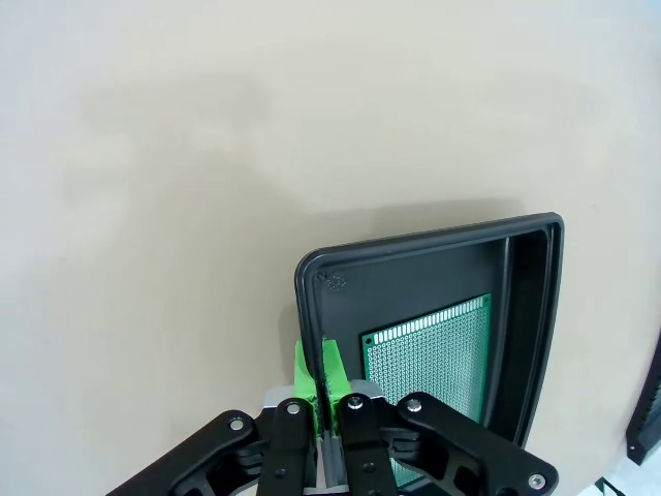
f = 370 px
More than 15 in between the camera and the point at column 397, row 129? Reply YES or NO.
NO.
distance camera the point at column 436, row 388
177 mm or so.
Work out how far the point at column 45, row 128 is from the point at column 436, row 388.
Roughly 218 mm in a straight line.
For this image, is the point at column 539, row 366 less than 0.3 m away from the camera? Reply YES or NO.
YES.
